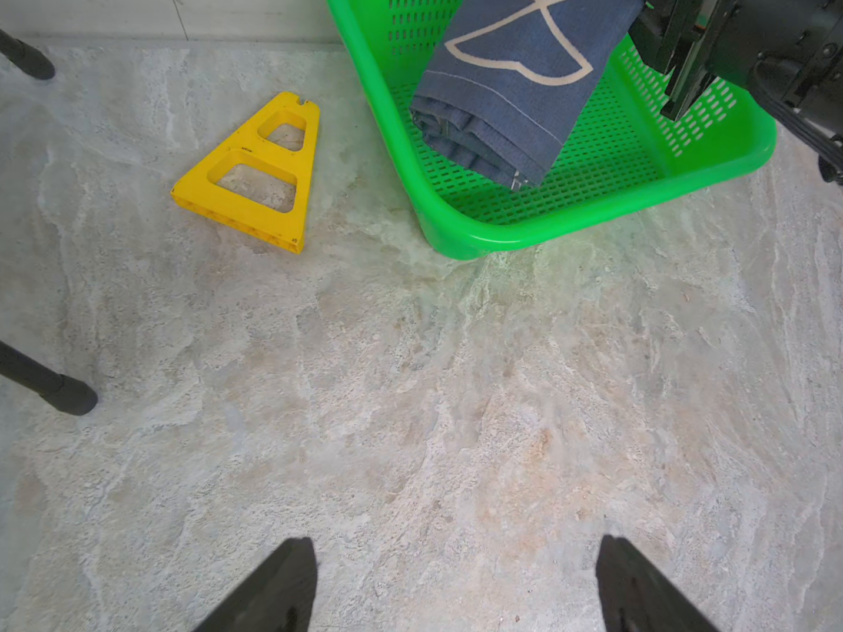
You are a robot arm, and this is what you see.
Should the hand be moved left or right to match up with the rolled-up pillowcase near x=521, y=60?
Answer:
Should be right.
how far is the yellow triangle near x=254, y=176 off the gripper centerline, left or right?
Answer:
164 millimetres left.
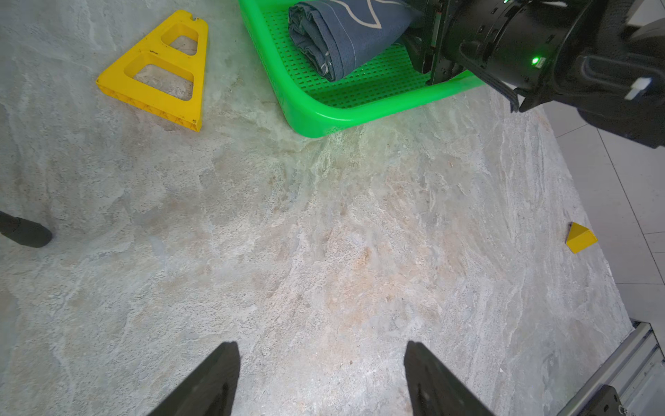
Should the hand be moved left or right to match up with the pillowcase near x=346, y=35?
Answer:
Should be right.
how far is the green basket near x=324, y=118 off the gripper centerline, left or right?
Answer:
2 millimetres left.
